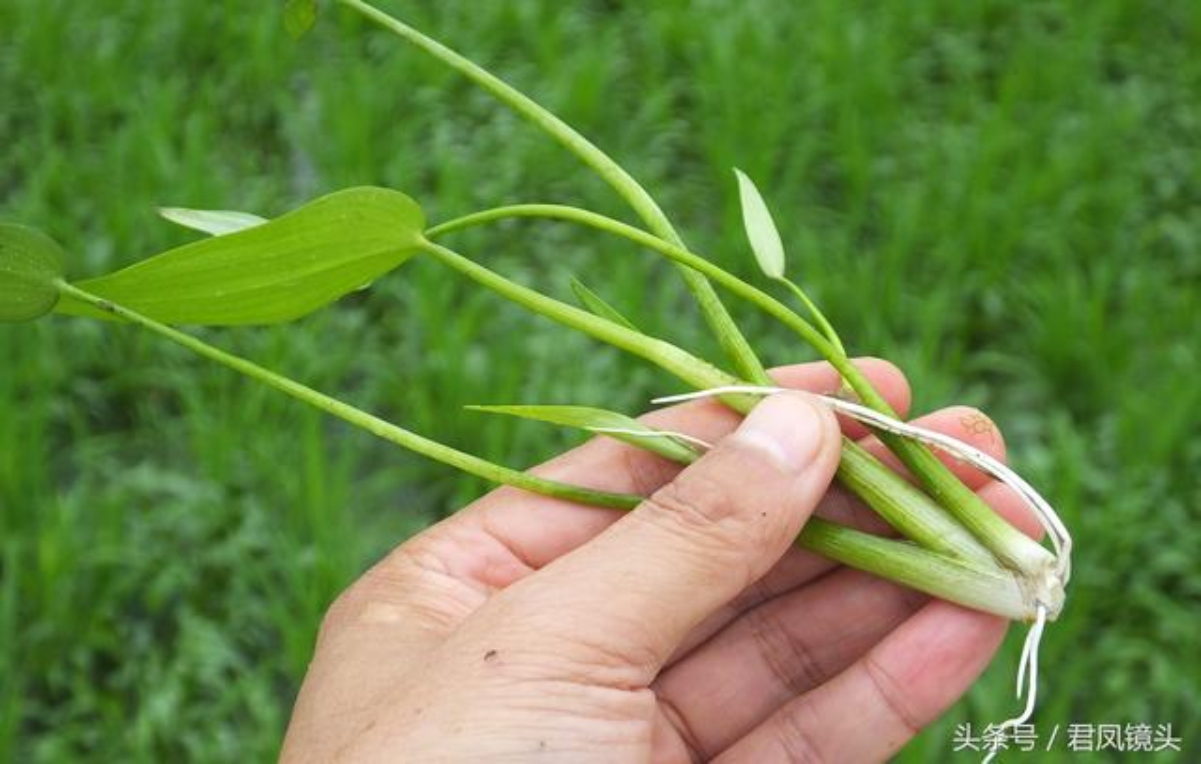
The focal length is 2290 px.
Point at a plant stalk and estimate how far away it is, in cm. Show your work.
Location: (813, 535)
Edges: (62, 288), (1023, 611)
Size in pixels = sqrt((1023 - 62)^2 + (611 - 288)^2) = 1014 px
Real size ≈ 17.9 cm
Distance = focal length * real size / size in pixels = 2290 * 17.9 / 1014 = 40.4 cm
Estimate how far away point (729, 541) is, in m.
0.38
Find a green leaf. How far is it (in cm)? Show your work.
Location: (269, 263)
Edges: (62, 312), (423, 222)
Size in pixels = sqrt((423 - 62)^2 + (312 - 222)^2) = 372 px
Real size ≈ 6.4 cm
Distance = focal length * real size / size in pixels = 2290 * 6.4 / 372 = 39.4 cm
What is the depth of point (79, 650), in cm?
51.3
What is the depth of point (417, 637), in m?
0.41
